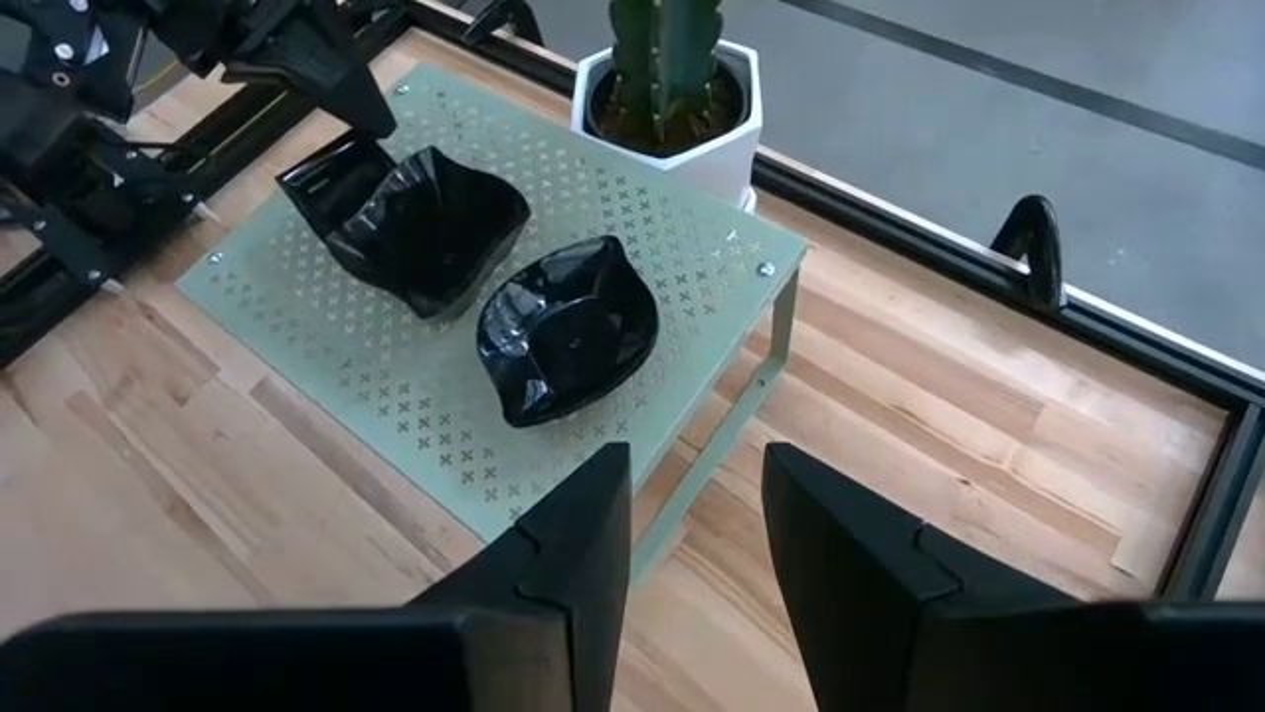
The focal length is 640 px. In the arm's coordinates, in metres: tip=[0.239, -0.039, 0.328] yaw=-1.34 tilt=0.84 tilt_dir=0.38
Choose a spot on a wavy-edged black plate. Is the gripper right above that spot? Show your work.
Wavy-edged black plate: pixel (568, 319)
Where the gripper would land: (747, 623)
Error right in the image ~ -0.077 m
Error up in the image ~ 0.130 m
Image right, in the arm's axes = (cos(yaw), sin(yaw)) = (cos(-1.34), sin(-1.34)) = (0.229, -0.973)
Image up, in the arm's axes = (-sin(yaw), cos(yaw)) = (0.973, 0.229)
Move = error right * image right + error up * image up = -0.077 * (0.229, -0.973) + 0.130 * (0.973, 0.229) = (0.109, 0.105) m
Goal = tip + move = (0.239, -0.039) + (0.109, 0.105) = (0.348, 0.066) m
Distance to move = sqrt(0.109**2 + 0.105**2) = 0.151 m
Lined up (within 0.02 m)? 0.151 >= 0.02, so no
